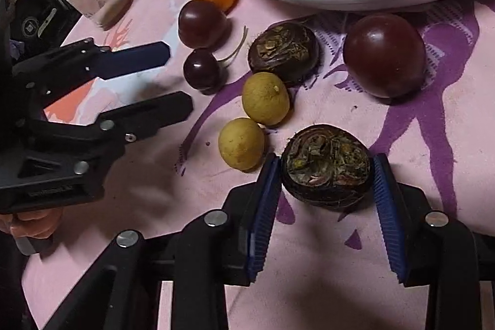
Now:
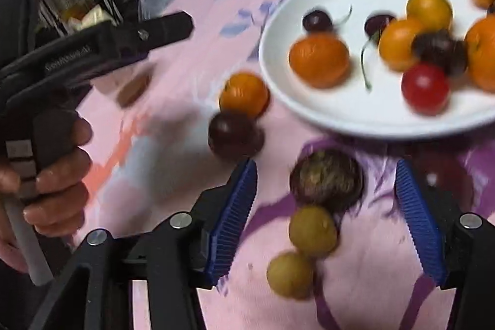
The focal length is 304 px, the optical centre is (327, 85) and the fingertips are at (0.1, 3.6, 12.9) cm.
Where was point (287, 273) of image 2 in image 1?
[236, 138]
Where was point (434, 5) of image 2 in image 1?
out of view
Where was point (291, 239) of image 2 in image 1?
[244, 106]
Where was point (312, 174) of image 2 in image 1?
[267, 44]
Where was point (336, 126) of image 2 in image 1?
out of view
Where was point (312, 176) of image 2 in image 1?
[267, 45]
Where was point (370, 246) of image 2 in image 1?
[323, 113]
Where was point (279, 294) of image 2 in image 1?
[231, 166]
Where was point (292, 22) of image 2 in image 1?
out of view
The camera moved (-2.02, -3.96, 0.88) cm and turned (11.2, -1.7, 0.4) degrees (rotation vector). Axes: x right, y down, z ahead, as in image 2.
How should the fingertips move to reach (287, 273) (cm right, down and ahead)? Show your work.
Same point in image 1: (236, 138)
Lens distortion: too large to triangulate
Depth by eye ≈ 12.7 cm
Right of the camera ≈ -2.0 cm
Down from the camera ≈ 9.2 cm
From the fingertips = (right, down, depth) - fingertips = (-2.0, 9.2, 12.7) - (0.1, 3.6, 12.9) = (-2.1, 5.6, -0.2) cm
Is that point where the fingertips would close? no
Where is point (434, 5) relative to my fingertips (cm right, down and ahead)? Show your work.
Same point in image 1: out of view, so can't triangulate
Depth by eye ≈ 21.0 cm
Right of the camera ≈ 7.9 cm
Down from the camera ≈ -6.0 cm
From the fingertips = (right, down, depth) - fingertips = (7.9, -6.0, 21.0) - (0.1, 3.6, 12.9) = (7.8, -9.6, 8.1) cm
Is that point where the fingertips would close? no
